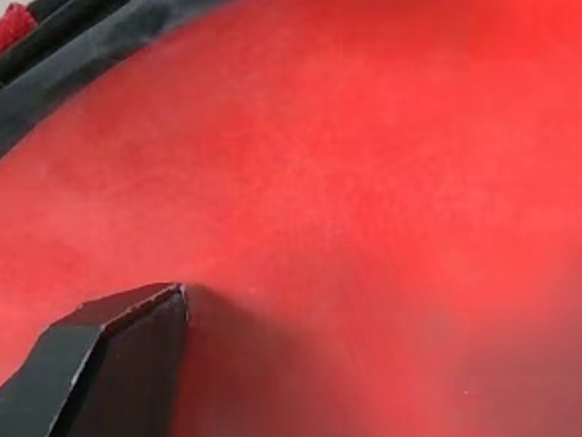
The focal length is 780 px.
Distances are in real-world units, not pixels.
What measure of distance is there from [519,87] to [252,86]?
39mm

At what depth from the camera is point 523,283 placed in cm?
10.5

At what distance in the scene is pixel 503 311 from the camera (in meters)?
0.10

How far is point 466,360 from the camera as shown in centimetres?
10.1

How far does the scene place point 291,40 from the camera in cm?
11.4

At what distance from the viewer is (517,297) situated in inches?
4.11

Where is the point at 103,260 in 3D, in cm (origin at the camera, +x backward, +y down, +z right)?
(-10.3, 0.5, -2.4)

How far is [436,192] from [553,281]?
0.066ft

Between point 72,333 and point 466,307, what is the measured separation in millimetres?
52

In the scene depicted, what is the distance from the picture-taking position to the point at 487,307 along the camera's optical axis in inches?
4.09

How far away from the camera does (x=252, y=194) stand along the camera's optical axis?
10.8cm

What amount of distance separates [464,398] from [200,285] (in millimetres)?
37

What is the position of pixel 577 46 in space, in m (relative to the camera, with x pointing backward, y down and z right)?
(-0.116, -0.026, 0.043)

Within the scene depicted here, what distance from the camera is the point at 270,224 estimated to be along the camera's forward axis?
107 mm

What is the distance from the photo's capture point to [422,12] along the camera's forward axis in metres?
0.12

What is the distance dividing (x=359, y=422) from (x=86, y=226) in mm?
44

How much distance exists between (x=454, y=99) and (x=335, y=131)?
18 millimetres

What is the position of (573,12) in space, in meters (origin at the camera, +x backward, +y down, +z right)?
(-0.117, -0.032, 0.043)
